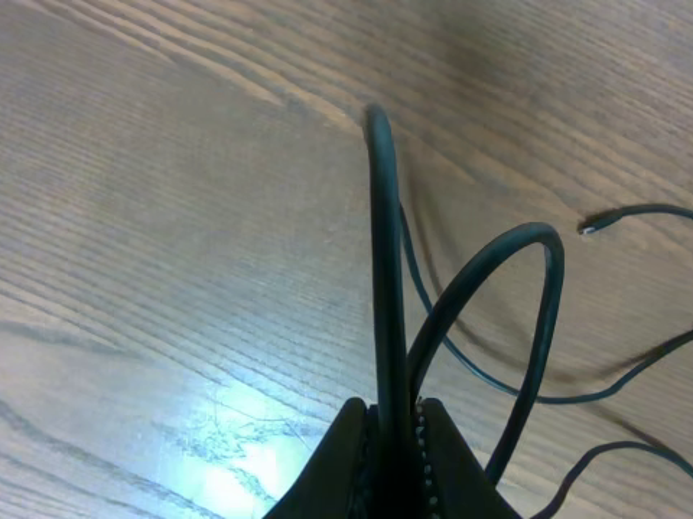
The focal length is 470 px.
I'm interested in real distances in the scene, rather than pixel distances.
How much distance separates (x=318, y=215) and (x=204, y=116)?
0.097 meters

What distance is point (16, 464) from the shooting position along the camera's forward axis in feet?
0.986

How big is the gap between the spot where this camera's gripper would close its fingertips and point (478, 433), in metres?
0.233

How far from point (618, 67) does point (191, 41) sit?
29.4 cm

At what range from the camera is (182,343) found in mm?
304

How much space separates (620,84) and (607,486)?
0.916ft

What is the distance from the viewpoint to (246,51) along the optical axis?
315 mm

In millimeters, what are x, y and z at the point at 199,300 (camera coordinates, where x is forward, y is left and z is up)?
(305, 91, -26)

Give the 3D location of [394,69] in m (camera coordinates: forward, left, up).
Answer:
(0.314, -0.033, 0.128)

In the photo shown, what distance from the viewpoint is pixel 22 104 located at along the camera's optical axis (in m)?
0.314

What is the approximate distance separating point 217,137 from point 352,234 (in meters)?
0.107

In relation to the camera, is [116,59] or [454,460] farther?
[116,59]

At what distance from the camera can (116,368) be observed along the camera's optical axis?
0.303m

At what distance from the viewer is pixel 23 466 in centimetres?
30.0

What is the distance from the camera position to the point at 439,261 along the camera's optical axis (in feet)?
1.004

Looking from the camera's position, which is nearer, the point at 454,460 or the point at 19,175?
the point at 454,460

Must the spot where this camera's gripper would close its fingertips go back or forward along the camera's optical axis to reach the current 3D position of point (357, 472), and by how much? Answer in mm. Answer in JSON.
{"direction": "back", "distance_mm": 24}

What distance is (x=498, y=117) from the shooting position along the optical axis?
1.023ft

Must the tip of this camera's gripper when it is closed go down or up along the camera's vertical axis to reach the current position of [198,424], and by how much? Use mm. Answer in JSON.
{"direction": "down", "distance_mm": 69}

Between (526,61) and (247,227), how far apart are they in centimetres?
22.1

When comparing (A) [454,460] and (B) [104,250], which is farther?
(B) [104,250]

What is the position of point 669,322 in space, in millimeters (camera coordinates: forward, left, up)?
(303, -224, -44)

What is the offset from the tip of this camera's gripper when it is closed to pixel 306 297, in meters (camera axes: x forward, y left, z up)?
(0.210, 0.033, 0.009)

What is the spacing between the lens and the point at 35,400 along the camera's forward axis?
30.3cm

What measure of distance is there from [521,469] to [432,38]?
0.972 feet
